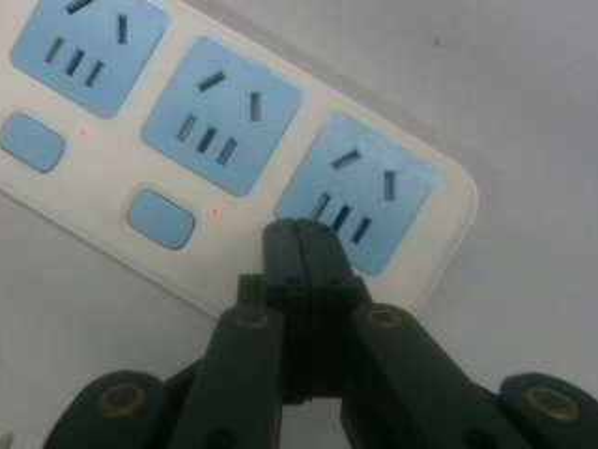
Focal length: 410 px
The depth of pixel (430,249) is 11 centimeters.
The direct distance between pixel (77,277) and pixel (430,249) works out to 11 centimeters.
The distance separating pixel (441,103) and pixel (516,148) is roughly 3 centimeters.
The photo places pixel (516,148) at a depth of 15 centimeters.
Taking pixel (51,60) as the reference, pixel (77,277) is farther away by 3 centimeters.
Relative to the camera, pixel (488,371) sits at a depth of 15 centimeters.
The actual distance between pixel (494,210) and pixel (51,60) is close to 15 centimeters.
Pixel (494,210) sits 15 centimeters from the camera.
